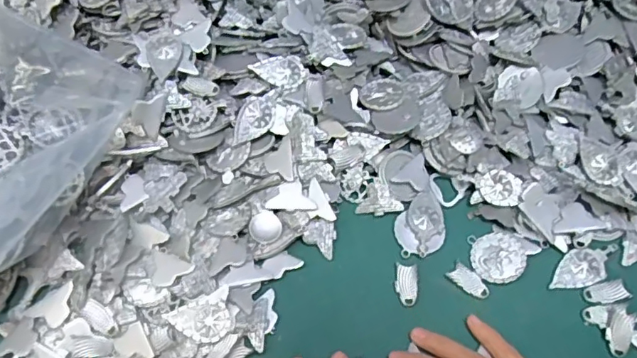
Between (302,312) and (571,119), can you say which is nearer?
(302,312)

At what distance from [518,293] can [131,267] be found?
269mm

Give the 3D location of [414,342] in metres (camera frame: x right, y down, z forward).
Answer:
(0.064, 0.109, 0.360)

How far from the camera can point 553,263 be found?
0.387 m

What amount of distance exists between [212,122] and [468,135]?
19.8 cm

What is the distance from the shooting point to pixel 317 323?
371 millimetres

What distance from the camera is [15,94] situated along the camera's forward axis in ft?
1.215

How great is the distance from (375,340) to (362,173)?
0.410ft

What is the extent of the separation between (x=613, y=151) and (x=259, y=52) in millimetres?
282

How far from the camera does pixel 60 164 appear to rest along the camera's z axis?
14.53 inches

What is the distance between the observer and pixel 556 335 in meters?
0.367

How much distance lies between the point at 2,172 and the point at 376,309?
0.261 metres

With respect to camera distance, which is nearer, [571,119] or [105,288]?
[105,288]

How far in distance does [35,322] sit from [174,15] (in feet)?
0.829

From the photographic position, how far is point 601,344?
0.363m

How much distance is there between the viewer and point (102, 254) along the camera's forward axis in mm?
374

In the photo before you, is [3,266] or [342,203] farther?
[342,203]

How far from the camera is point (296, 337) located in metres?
0.366

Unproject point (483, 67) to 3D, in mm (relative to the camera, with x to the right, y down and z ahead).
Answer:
(137, -93, 449)

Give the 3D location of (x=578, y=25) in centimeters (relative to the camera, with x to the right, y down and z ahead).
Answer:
(22.8, -13.5, 47.5)

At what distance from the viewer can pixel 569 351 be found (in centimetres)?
36.3
